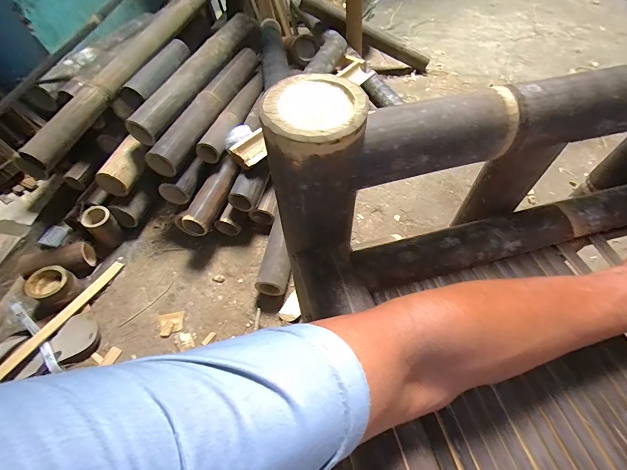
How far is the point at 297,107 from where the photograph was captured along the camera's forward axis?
0.736 ft

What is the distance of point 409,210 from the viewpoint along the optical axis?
81.9 centimetres

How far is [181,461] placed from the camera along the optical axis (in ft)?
0.42

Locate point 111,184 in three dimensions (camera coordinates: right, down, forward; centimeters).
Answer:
(-44.0, -11.1, 69.1)

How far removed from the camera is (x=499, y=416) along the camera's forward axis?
0.857 ft

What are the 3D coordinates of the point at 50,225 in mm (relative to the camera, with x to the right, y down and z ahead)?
(-601, -22, 725)

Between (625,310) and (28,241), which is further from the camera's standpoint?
(28,241)

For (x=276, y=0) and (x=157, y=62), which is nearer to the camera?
(x=157, y=62)

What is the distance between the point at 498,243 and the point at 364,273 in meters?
0.15

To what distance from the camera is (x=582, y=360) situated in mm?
278

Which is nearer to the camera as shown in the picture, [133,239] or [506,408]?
[506,408]

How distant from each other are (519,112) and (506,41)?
1314mm

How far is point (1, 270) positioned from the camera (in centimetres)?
63.1

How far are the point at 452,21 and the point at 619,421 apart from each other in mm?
1571

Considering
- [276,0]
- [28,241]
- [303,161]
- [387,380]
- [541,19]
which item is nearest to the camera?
[387,380]

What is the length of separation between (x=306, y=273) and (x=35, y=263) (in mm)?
646

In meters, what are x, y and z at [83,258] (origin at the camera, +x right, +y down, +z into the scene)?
(-0.490, 0.050, 0.674)

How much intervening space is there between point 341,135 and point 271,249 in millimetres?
462

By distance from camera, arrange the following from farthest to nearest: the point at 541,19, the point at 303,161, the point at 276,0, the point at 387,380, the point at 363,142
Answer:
1. the point at 541,19
2. the point at 276,0
3. the point at 363,142
4. the point at 303,161
5. the point at 387,380

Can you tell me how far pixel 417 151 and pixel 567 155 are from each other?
95.5 cm

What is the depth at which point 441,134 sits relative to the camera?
0.855 feet

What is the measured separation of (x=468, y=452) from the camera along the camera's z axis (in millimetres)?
249

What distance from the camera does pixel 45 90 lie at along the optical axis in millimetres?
641
